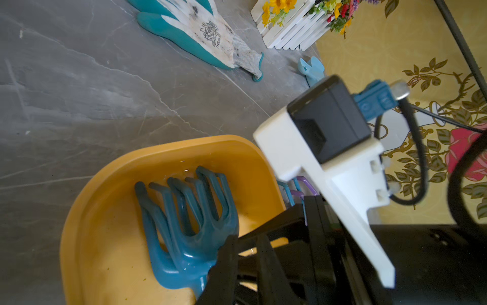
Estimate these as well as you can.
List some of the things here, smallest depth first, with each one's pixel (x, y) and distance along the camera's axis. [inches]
yellow plastic basin: [104, 260], 5.3 in
white teal work glove: [197, 27], 10.1 in
artificial flower: [266, 9], 12.5 in
white wooden planter: [299, 29], 15.8 in

